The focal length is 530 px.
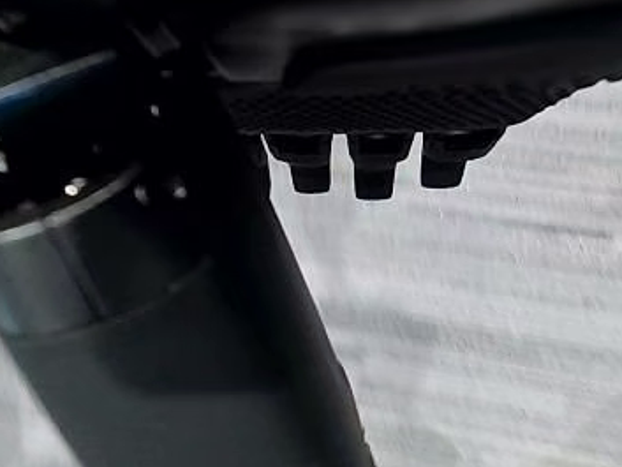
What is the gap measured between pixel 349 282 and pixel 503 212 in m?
0.196

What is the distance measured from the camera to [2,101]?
61 mm

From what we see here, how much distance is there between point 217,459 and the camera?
6.4cm

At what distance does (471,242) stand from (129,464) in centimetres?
58.9

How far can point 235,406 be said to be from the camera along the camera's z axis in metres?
0.063

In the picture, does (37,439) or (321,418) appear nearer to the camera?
(321,418)

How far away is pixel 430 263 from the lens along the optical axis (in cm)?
61.9

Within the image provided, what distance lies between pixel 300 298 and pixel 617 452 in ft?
2.010

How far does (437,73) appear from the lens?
0.231 ft

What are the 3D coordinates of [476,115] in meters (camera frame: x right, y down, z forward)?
(0.026, -0.018, 0.085)

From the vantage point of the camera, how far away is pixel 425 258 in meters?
0.621

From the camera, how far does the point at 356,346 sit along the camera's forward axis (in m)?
0.617

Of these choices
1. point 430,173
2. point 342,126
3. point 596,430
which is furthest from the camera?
point 596,430

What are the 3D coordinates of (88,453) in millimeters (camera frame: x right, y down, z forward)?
(-27, 27, 64)

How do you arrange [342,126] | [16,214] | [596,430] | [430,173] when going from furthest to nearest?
1. [596,430]
2. [430,173]
3. [342,126]
4. [16,214]

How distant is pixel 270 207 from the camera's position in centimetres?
7.2

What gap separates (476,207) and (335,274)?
18.4cm

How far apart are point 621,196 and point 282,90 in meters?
0.624

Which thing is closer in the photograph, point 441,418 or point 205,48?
point 205,48

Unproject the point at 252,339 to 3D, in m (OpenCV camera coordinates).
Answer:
(-0.007, 0.013, 0.063)

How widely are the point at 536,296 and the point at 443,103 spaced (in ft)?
1.853

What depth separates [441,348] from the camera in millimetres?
596

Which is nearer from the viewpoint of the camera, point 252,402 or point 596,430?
point 252,402
